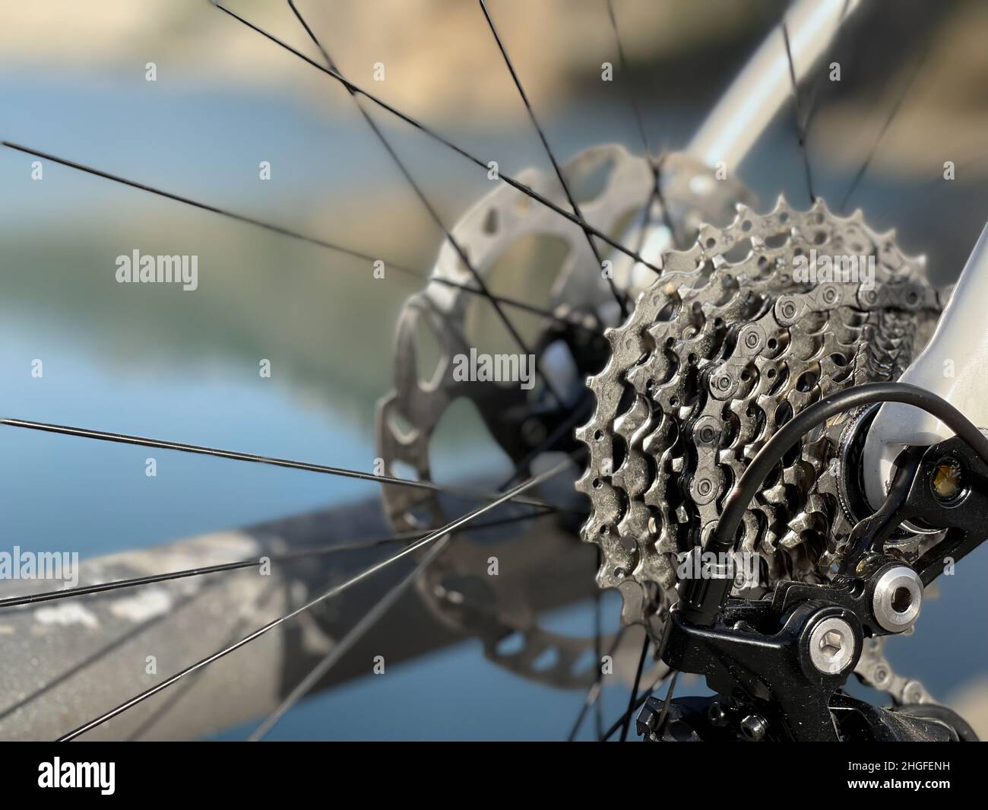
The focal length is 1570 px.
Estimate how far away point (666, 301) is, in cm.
39.1
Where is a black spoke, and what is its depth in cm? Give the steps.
Location: (317, 599)
Edges: (60, 741), (574, 453)
Apparent size = √((574 - 60)² + (741 - 453)²) = 589 px
Real size ≈ 14.9 cm
Distance from the camera = focal length · real size / apparent size = 1570 · 14.9 / 589 = 39.7 cm
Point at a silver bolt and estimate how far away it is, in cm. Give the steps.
Location: (897, 598)
Edges: (891, 632), (903, 566)
Apparent size = √((903 - 891)² + (632 - 566)²) = 67 px
Real size ≈ 1.6 cm
Distance from the camera = focal length · real size / apparent size = 1570 · 1.6 / 67 = 37.5 cm
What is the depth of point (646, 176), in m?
0.526
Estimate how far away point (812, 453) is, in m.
0.384
